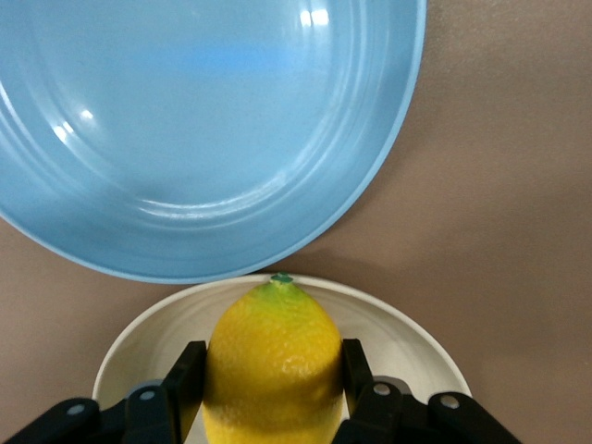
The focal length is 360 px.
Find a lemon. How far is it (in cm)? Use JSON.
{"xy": [274, 388], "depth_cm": 13.0}
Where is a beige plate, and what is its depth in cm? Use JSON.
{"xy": [400, 349], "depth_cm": 17.6}
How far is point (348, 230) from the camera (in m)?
0.169
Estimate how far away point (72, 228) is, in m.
0.153
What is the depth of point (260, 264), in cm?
14.4
